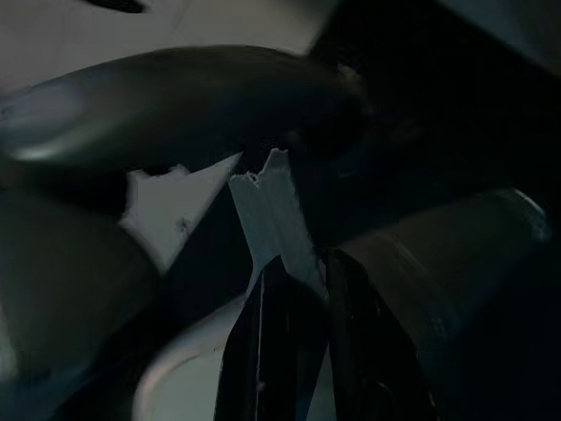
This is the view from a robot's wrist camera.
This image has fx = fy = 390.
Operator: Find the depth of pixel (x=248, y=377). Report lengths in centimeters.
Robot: approximately 6.8 centimetres
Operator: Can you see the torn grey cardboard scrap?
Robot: yes
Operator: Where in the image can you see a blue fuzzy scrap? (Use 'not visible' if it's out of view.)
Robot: not visible
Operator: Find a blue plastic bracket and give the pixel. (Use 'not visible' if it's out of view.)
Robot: not visible
